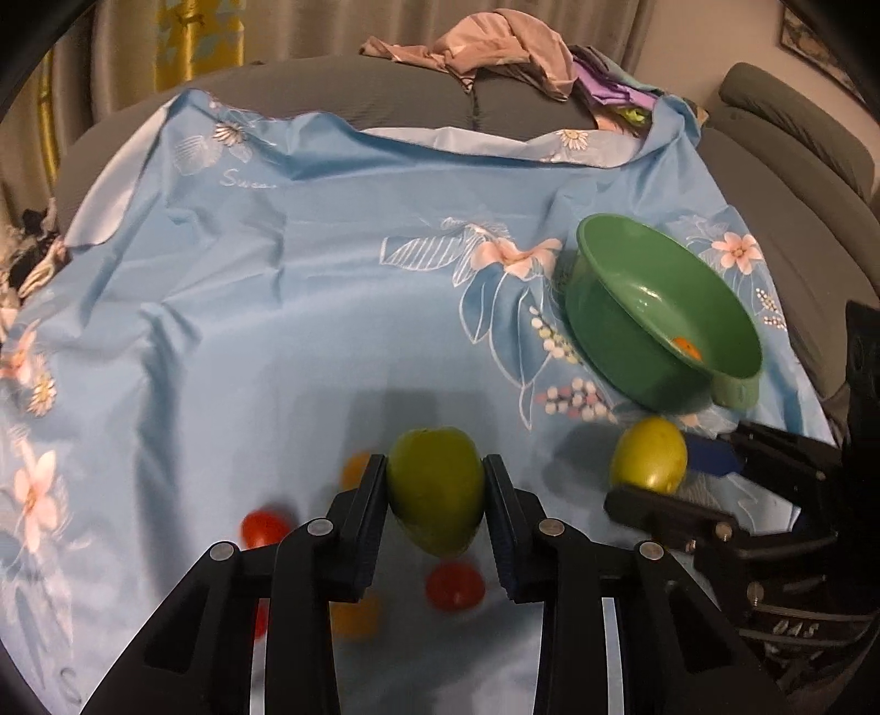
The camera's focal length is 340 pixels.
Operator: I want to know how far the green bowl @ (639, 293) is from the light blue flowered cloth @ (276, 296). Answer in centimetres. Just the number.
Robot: 35.6
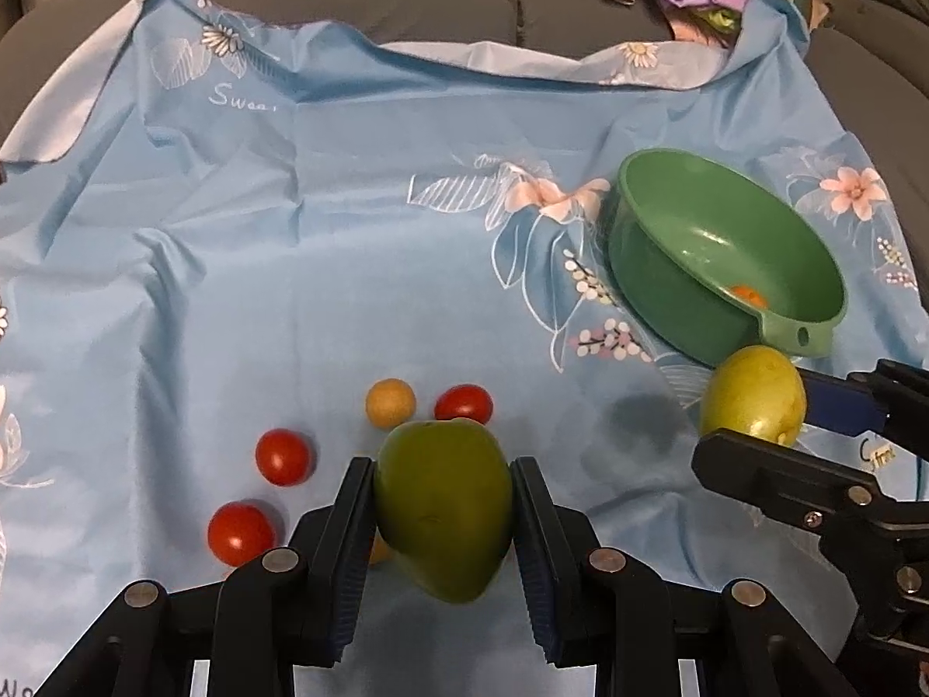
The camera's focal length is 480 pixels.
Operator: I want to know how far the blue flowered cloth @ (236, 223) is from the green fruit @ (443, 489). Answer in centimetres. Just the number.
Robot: 28.8
